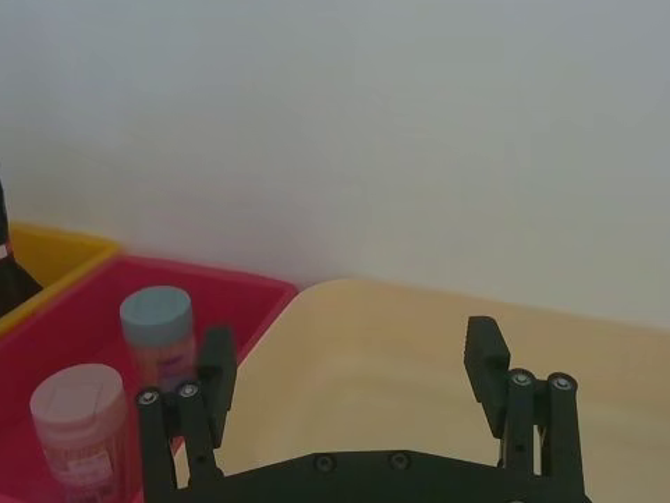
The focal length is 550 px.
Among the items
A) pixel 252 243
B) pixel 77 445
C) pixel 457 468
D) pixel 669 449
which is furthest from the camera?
pixel 252 243

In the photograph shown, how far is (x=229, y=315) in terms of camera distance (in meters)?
0.465

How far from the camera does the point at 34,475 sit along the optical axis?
0.360m

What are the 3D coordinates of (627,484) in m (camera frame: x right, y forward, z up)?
(0.191, 0.362, -0.152)

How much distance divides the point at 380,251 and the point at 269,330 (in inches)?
4.50

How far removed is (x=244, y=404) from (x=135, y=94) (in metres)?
0.266

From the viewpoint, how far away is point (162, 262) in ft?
1.566

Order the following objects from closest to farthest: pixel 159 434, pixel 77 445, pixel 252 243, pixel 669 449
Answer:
pixel 159 434
pixel 77 445
pixel 669 449
pixel 252 243

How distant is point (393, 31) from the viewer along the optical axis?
1.173 feet

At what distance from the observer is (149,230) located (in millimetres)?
499

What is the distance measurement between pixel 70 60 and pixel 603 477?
508 mm

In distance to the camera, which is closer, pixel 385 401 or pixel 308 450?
pixel 308 450

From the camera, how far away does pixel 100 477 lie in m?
0.308

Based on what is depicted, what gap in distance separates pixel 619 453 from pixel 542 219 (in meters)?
0.169

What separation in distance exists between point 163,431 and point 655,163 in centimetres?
33.6

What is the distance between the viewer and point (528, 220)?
0.388 m

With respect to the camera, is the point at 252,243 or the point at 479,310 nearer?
the point at 479,310

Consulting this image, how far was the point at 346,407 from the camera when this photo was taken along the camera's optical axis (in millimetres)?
421

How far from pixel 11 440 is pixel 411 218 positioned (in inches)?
12.88

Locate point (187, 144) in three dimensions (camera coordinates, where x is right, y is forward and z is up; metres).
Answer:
(-0.122, 0.447, 0.089)

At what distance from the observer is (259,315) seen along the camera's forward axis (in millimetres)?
455

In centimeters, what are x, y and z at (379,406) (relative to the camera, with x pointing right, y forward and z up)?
(3.4, 42.4, -11.8)

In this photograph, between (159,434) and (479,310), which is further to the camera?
(479,310)
